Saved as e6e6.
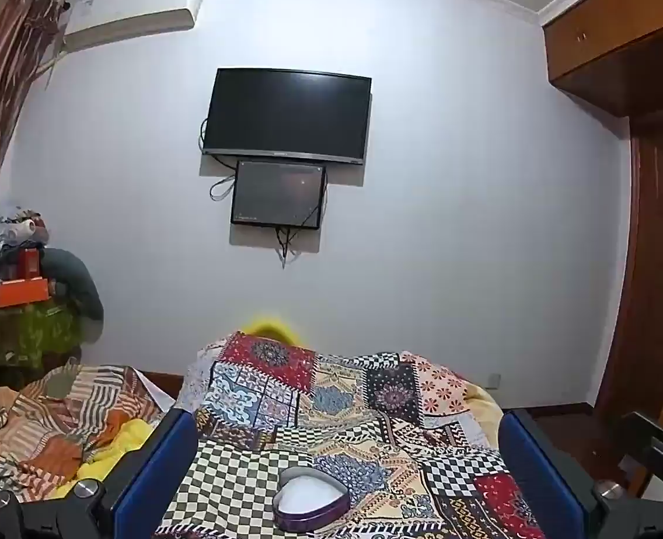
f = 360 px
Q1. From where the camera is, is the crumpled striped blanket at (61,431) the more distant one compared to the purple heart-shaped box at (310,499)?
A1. yes

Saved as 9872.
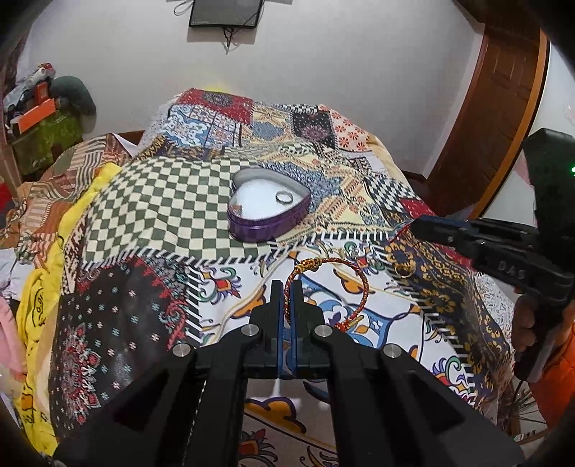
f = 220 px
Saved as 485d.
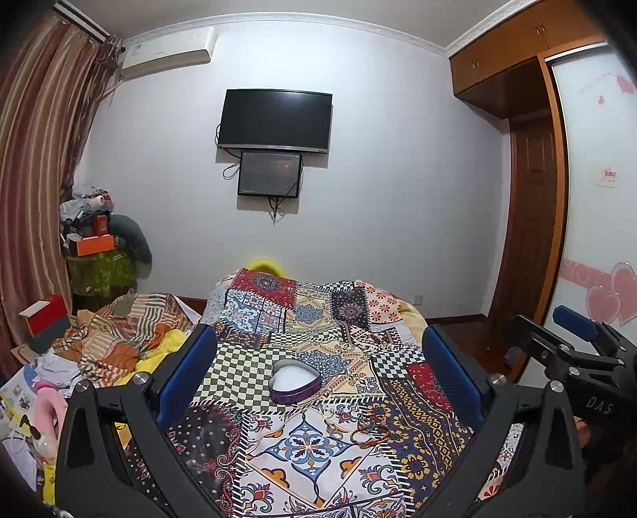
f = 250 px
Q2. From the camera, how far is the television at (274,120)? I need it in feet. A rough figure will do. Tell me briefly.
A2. Approximately 5 feet.

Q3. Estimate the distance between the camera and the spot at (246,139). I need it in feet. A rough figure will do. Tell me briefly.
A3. About 5 feet.

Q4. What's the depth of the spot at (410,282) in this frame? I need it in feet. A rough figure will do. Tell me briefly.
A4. Roughly 6 feet.

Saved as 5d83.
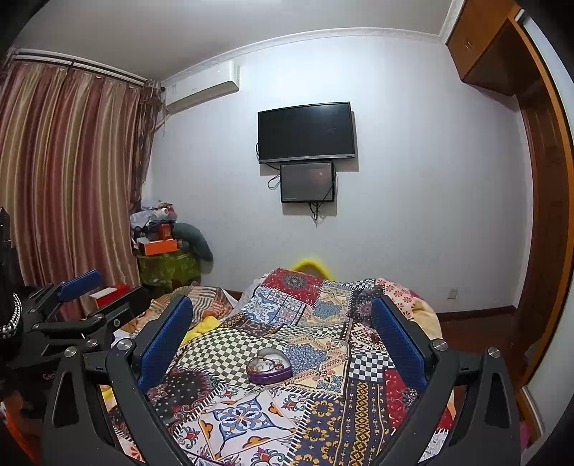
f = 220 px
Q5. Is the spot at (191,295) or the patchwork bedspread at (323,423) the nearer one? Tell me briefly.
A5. Closer: the patchwork bedspread at (323,423)

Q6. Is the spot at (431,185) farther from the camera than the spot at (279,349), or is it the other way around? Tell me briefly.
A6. It would be the spot at (431,185).

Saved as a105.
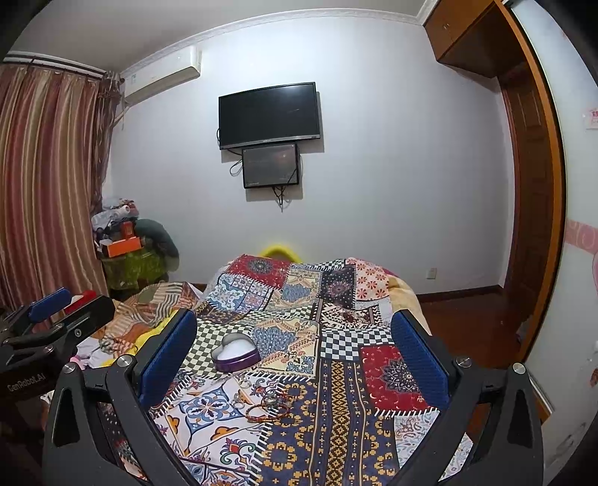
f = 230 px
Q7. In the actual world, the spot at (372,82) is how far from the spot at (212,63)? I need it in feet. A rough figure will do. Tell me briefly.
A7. 4 feet or so.

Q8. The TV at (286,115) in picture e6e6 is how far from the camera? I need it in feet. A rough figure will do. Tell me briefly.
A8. About 5 feet from the camera.

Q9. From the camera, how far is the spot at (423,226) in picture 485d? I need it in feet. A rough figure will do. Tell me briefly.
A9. Around 6 feet.

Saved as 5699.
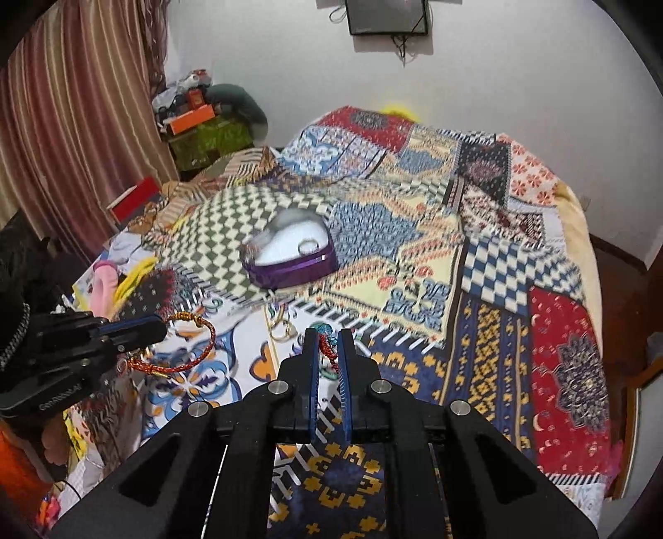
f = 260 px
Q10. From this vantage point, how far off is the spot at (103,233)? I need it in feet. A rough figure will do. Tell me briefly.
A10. About 4 feet from the camera.

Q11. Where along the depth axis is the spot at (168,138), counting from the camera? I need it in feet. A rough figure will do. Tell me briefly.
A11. That's 4 feet.

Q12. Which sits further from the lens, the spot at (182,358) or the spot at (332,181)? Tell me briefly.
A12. The more distant is the spot at (332,181).

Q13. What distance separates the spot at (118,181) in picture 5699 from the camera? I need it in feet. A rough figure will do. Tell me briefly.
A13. It's about 4 feet away.

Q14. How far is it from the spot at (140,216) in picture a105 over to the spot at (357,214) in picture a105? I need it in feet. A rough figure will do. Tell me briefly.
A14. Roughly 6 feet.

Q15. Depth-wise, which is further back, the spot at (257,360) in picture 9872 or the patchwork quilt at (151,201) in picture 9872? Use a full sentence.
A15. The patchwork quilt at (151,201) in picture 9872 is the farther one.

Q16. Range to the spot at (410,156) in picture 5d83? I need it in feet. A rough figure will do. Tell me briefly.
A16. It's 4 feet away.

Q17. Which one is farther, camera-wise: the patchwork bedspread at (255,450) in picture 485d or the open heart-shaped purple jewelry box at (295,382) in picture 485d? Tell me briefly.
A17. I think the open heart-shaped purple jewelry box.

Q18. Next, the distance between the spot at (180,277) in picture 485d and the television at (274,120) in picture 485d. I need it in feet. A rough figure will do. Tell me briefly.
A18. approx 4 feet

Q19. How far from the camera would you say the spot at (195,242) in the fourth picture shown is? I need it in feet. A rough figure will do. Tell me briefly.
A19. Around 6 feet.

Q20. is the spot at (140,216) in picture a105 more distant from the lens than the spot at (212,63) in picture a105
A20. yes

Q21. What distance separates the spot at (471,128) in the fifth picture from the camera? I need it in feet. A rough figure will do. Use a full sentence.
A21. The camera is 4 feet from the spot at (471,128) in the fifth picture.

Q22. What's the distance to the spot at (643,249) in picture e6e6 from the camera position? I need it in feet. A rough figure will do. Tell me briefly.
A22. It's about 5 feet away.

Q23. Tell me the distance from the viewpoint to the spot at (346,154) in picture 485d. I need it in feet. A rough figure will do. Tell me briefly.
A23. The depth is 5 feet.

